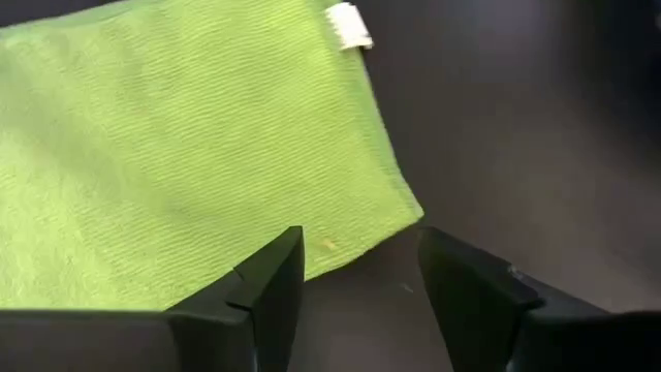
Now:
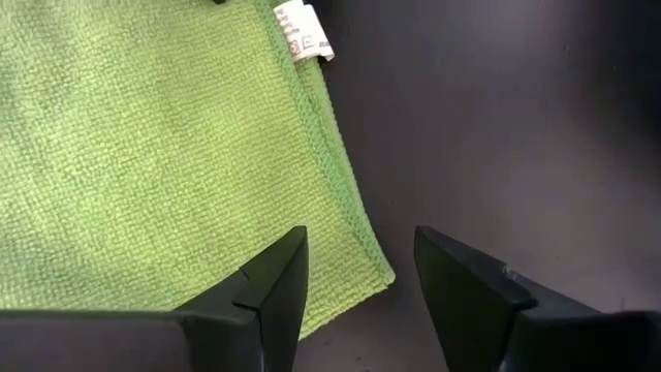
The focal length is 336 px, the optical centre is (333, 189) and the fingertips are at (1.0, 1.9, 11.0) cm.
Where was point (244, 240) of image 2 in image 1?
[309, 186]
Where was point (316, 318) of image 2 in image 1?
[365, 243]
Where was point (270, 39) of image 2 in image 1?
[323, 34]
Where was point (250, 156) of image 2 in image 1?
[311, 124]
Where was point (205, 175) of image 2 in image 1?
[277, 138]
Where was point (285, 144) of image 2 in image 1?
[337, 114]
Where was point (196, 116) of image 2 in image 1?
[270, 93]
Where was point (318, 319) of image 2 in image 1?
[366, 244]
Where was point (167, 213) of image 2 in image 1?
[253, 166]
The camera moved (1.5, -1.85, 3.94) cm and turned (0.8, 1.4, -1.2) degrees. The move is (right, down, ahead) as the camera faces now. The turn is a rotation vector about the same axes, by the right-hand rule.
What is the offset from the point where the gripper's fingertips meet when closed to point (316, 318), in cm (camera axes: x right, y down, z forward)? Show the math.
Same point in image 1: (365, 243)
Lens distortion: small
With the camera's turn undone = (365, 243) rotated by (-0.8, -1.4, 1.2) degrees = (356, 248)
Disparity in y = 248 - 318 = -70 px
Pixels from centre = 248 - 189 = 59 px
Depth = (focal length * move down - pixels from centre * move ahead) / disparity = (336 * (-1.85) - 59 * 3.94) / (-70) = (-621.6 - 232.46) / (-70) = -854.06 / (-70) = 12.2 cm
Right of the camera = (x - centre x) * depth / focal length = (316 - 333) * 12.2 / 336 = -0.6 cm
Down from the camera = (y - centre y) * depth / focal length = (318 - 189) * 12.2 / 336 = 4.7 cm
From the fingertips = (right, down, depth) - fingertips = (-0.6, 4.7, 12.2) - (1.0, 1.9, 11.0) = (-1.6, 2.8, 1.2) cm
Would closing now pinch that exact spot? no
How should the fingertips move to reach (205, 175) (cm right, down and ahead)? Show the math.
Same point in image 1: (277, 138)
Lens distortion: small
With the camera's turn undone = (277, 138) rotated by (-0.8, -1.4, 1.2) degrees = (270, 141)
Disparity in x = 270 - 205 = 65 px
Pixels from centre = 270 - 333 = -63 px
Depth = (focal length * move right - pixels from centre * move ahead) / disparity = (336 * 1.5 - (-63) * 3.94) / 65 = (504 - (-248.22)) / 65 = 752.22 / 65 = 11.6 cm
Right of the camera = (x - centre x) * depth / focal length = (205 - 333) * 11.6 / 336 = -4.4 cm
Down from the camera = (y - centre y) * depth / focal length = (175 - 189) * 11.6 / 336 = -0.5 cm
From the fingertips = (right, down, depth) - fingertips = (-4.4, -0.5, 11.6) - (1.0, 1.9, 11.0) = (-5.4, -2.4, 0.6) cm
Would closing now pinch that exact spot? no
